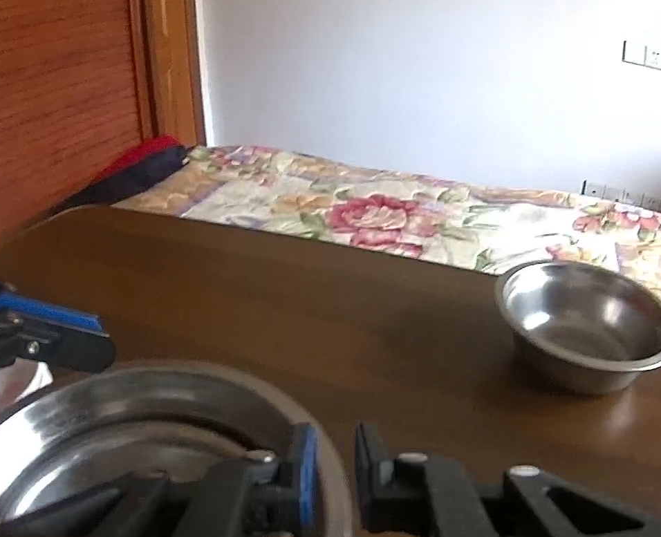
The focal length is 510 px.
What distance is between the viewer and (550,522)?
0.067 metres

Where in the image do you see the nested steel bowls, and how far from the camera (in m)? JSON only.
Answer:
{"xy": [113, 449], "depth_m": 0.171}

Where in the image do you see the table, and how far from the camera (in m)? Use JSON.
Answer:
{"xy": [265, 304], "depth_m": 0.389}

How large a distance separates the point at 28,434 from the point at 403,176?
1333 millimetres

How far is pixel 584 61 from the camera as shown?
1676 mm

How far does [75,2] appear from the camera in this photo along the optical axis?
1033mm

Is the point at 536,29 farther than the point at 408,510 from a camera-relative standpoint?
Yes

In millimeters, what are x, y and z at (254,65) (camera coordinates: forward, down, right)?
(2248, -952, -354)

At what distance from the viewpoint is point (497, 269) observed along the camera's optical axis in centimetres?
96.1

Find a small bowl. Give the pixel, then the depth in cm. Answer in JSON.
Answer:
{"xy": [590, 325], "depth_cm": 34.1}

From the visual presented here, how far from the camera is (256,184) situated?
1355mm

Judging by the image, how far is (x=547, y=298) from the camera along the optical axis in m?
0.345

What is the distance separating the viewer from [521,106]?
6.128 feet

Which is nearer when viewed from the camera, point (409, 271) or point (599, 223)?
point (409, 271)

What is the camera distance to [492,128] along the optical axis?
1.959 m

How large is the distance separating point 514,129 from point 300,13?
102.9 cm

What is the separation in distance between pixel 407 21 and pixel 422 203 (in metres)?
1.056

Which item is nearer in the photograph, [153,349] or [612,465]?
[612,465]

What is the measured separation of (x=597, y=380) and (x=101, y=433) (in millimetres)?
258

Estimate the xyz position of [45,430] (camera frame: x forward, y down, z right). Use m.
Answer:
(0.166, 0.059, -0.109)
